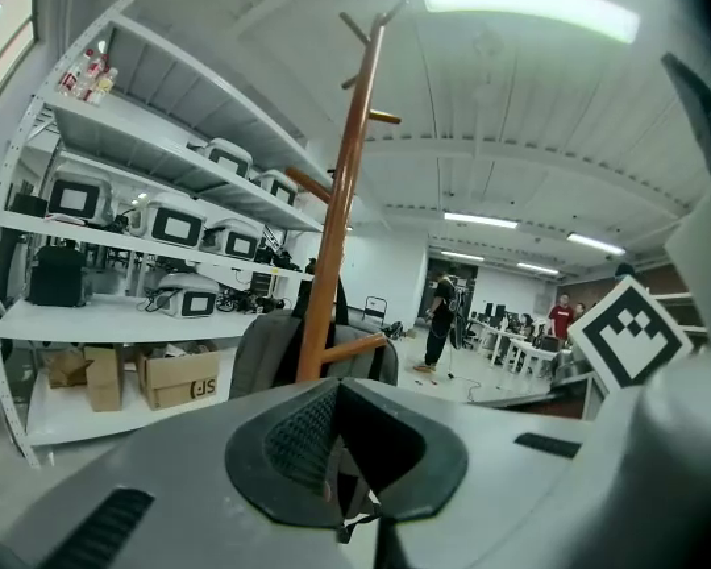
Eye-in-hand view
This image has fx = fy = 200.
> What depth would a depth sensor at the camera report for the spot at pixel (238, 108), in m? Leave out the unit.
0.74
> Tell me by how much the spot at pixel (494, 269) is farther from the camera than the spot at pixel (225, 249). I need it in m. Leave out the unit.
3.89
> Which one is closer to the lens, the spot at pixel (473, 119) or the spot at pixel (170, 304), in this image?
spot at pixel (170, 304)
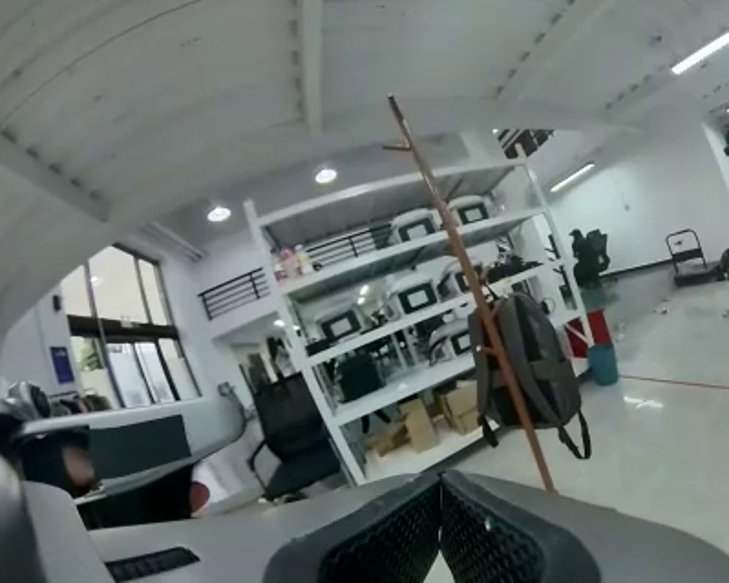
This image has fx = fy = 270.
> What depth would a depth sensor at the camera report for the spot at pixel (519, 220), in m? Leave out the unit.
1.83
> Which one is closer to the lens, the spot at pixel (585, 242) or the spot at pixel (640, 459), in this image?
spot at pixel (640, 459)
